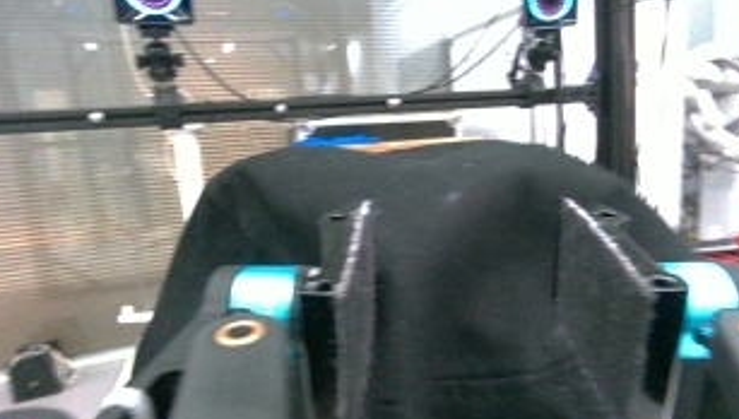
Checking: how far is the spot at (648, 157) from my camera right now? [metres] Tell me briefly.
Approximately 2.09 m.

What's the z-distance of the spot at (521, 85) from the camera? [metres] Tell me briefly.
The depth is 1.32 m.

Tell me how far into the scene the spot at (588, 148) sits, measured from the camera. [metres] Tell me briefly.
Close to 1.41 m.

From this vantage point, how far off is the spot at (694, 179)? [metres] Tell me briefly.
It's 2.74 m away.

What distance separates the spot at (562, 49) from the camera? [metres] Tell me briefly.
Roughly 1.27 m.

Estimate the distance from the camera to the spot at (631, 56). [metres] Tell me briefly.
1.30 m from the camera.

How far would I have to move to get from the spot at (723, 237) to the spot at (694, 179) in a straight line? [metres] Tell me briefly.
It's about 0.35 m.

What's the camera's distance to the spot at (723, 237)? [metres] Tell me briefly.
Close to 2.65 m.

